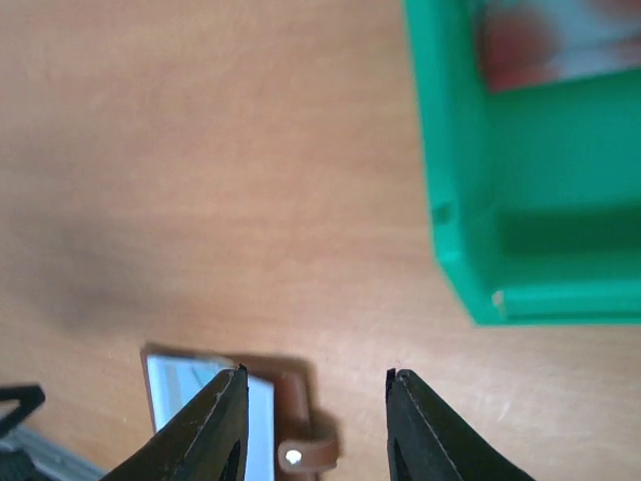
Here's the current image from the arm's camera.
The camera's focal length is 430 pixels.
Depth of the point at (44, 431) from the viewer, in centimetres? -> Somewhere near 46.0 centimetres.
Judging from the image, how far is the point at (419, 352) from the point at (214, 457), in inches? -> 7.4 inches or so.
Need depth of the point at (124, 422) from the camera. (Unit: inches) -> Roughly 15.2 inches.
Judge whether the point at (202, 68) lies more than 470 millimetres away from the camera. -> No.
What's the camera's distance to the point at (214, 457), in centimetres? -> Around 7.1 centimetres.
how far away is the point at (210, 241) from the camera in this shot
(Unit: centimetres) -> Approximately 30.3 centimetres.
